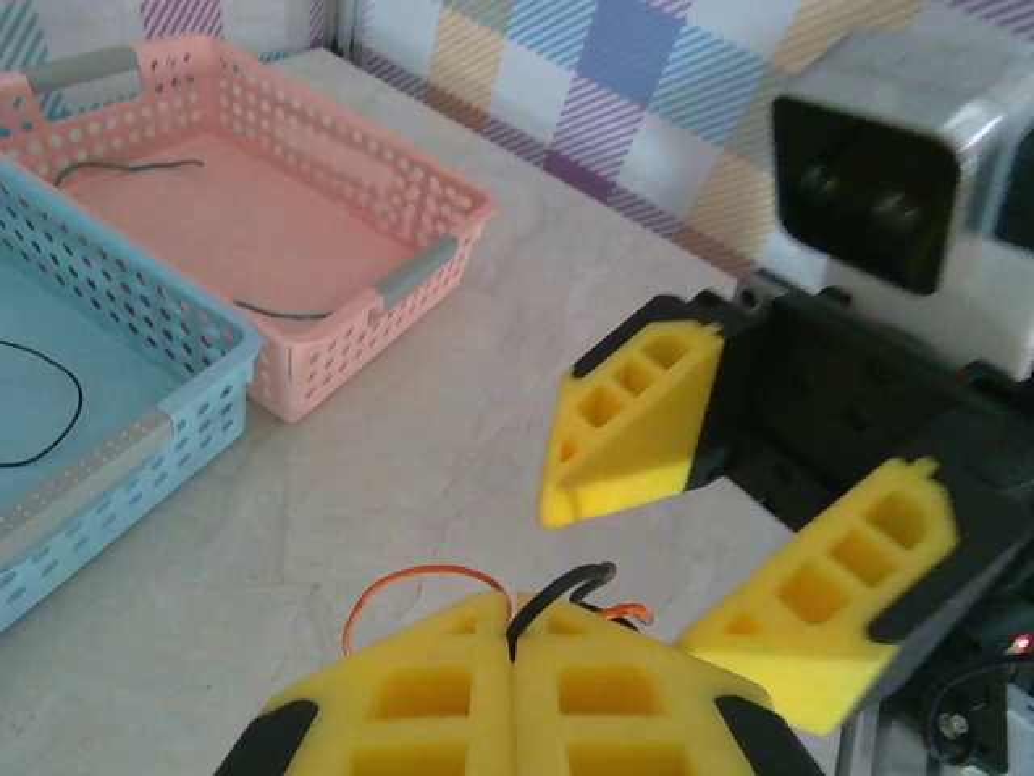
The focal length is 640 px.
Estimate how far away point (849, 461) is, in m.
0.164
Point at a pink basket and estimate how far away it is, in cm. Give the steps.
Location: (311, 219)
Edge pixels: (119, 48), (404, 328)
Apparent size = √((404 − 119)² + (328 − 48)²) = 400 px
Real size ≈ 29.3 cm
Distance from the camera = focal length × real size ÷ apparent size = 640 × 29.3 ÷ 400 = 46.9 cm
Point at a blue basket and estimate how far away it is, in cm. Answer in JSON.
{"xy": [159, 356], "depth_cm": 37.3}
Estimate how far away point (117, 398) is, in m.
0.361
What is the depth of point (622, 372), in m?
0.165
